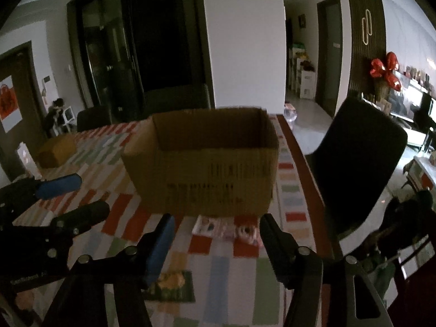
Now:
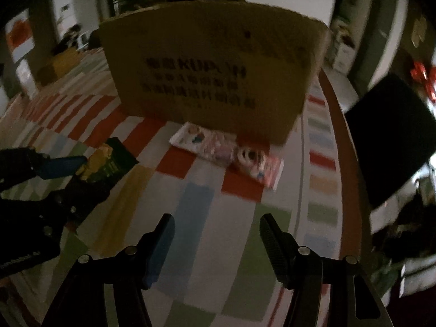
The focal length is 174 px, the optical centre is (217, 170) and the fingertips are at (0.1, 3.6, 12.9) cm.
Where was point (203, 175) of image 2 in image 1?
[220, 250]
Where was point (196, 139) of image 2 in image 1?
[209, 228]
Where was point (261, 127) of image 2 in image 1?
[249, 210]
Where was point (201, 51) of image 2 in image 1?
[204, 179]
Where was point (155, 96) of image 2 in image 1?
[174, 203]
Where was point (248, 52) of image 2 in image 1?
[233, 175]
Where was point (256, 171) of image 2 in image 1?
[251, 239]
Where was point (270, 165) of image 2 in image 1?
[260, 233]
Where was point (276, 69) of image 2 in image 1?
[251, 182]
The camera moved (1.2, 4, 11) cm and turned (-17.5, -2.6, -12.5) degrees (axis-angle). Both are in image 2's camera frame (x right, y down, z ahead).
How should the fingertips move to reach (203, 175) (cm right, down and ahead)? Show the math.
In image 1: (220, 250)
Lens distortion: too large to triangulate
Estimated depth ≈ 17.9 cm
Right of the camera = (x - centre x) * depth / focal length = (203 - 217) * 17.9 / 174 = -1.4 cm
Down from the camera = (y - centre y) * depth / focal length = (175 - 170) * 17.9 / 174 = 0.5 cm
Offset = (right, down, depth) - fingertips = (-1.4, 0.5, 17.9) - (0.1, 3.6, 12.9) = (-1.5, -3.1, 5.0) cm
Would closing now pinch that exact spot? no
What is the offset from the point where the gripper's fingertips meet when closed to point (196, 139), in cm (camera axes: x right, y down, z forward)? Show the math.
In image 1: (209, 228)
Lens distortion: too large to triangulate
Estimated depth ≈ 19.1 cm
Right of the camera = (x - centre x) * depth / focal length = (196 - 217) * 19.1 / 174 = -2.3 cm
Down from the camera = (y - centre y) * depth / focal length = (139 - 170) * 19.1 / 174 = -3.4 cm
Offset = (right, down, depth) - fingertips = (-2.3, -3.4, 19.1) - (0.1, 3.6, 12.9) = (-2.4, -7.0, 6.2) cm
Would closing now pinch that exact spot? no
